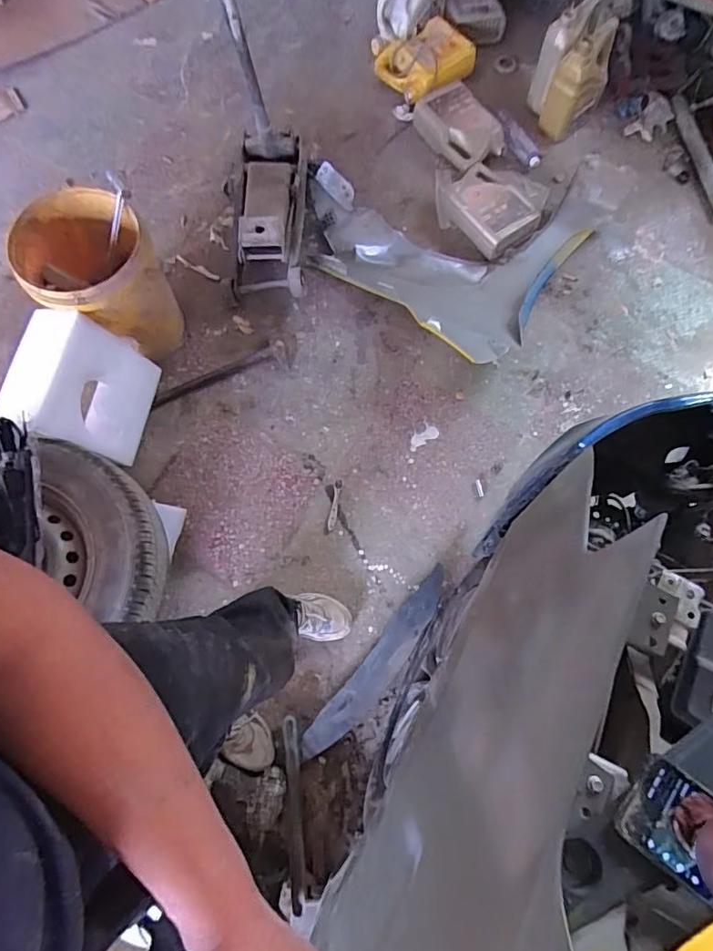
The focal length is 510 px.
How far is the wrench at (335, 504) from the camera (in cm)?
140.3
